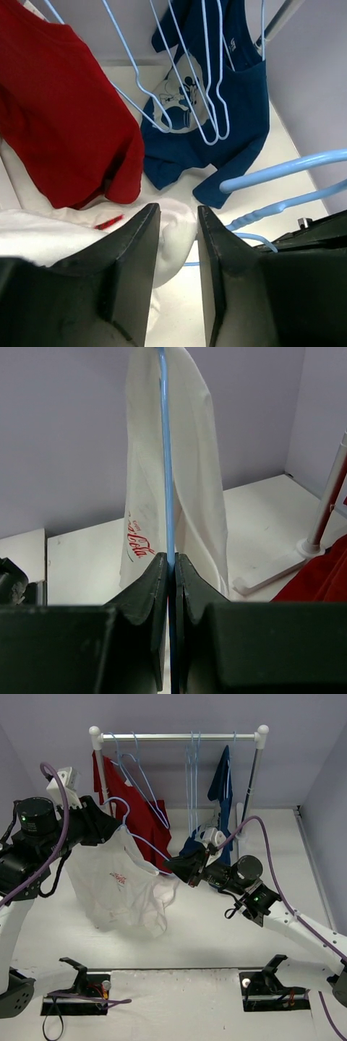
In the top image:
Depth reading at point 338,62? [centimetres] Number only. -> 75.7
How far is point 268,311 from me, looking through this camera? [centimetres] Number only. -> 3.6
Figure out the depth difference between point 76,40 and the closer point 213,275
[centimetres] Number only. -> 24.9
Let me know the depth of point 301,18. [centimetres] Number only. -> 82.4
